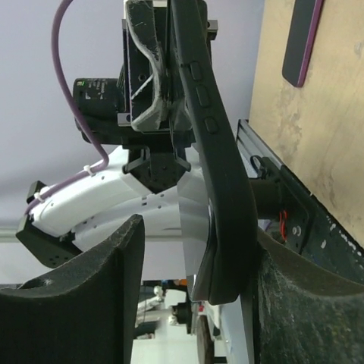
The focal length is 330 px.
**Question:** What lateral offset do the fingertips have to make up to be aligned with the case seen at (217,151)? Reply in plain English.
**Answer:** I'd say 1.0 cm right.

